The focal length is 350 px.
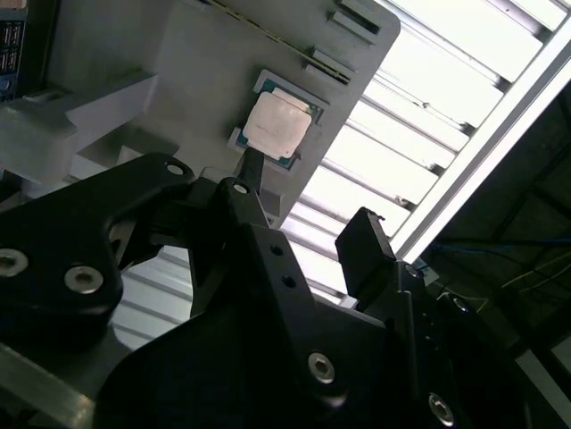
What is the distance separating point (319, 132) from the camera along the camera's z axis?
282 millimetres

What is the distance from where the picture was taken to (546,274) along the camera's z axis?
1367mm

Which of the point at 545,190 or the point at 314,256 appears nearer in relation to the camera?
the point at 314,256

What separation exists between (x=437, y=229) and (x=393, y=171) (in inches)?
3.01

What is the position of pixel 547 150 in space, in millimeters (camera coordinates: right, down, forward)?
(851, -201, 1129)

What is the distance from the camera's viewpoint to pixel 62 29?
24.8 cm

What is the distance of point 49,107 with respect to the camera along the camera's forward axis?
0.155 metres

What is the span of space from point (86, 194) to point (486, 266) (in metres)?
1.515

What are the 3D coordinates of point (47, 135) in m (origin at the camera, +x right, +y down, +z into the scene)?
(-0.098, -0.032, 0.145)

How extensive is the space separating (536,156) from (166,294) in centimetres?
124.9

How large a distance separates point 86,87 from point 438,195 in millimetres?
305

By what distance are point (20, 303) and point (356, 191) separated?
28.4cm

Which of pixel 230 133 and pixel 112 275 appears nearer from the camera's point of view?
pixel 112 275

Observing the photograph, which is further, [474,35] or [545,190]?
[545,190]

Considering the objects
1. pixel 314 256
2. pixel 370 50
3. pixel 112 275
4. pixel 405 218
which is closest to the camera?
pixel 112 275

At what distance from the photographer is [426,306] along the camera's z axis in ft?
0.326

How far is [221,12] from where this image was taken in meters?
0.244

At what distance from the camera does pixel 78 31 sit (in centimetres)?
24.9

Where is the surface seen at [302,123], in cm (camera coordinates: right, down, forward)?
(1.3, -6.7, 26.6)

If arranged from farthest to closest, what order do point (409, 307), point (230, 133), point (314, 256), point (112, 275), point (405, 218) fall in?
point (314, 256) → point (405, 218) → point (230, 133) → point (409, 307) → point (112, 275)

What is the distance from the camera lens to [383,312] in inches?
4.07

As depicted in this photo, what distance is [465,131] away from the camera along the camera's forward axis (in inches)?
11.46

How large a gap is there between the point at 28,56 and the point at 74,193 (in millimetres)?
241
